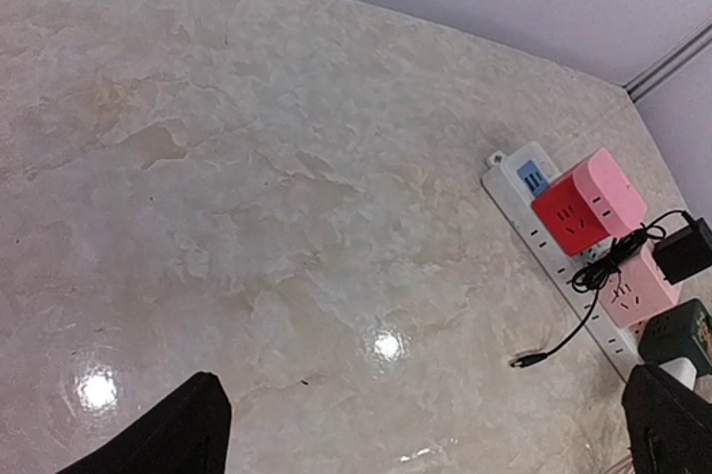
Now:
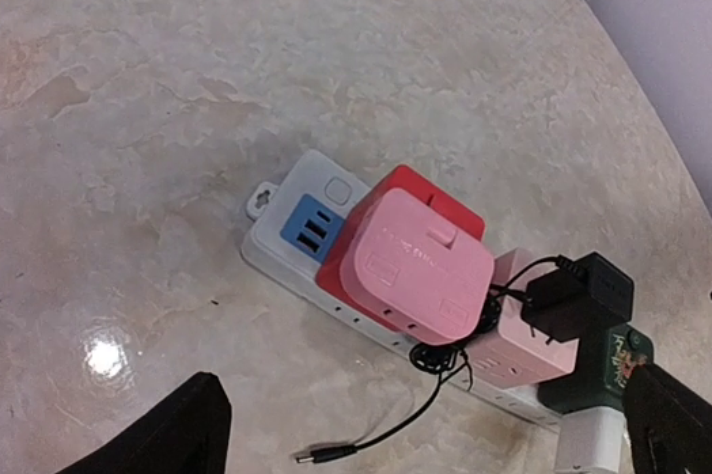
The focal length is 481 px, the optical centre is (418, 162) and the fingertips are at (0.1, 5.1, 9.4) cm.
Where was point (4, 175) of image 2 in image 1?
[90, 221]
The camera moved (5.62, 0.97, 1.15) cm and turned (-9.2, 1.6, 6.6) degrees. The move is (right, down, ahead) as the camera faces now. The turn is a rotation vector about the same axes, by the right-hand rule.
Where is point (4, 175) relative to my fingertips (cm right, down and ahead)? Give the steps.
In image 1: (90, 221)
Lens distortion: too large to triangulate
Depth by eye ≈ 20.3 cm
Right of the camera ≈ -23.7 cm
Down from the camera ≈ 0.8 cm
From the fingertips = (right, down, depth) - fingertips = (-23.7, 0.8, 20.3) - (0.1, 5.1, 9.4) = (-23.8, -4.3, 10.9) cm
Would closing now pinch that exact spot? no
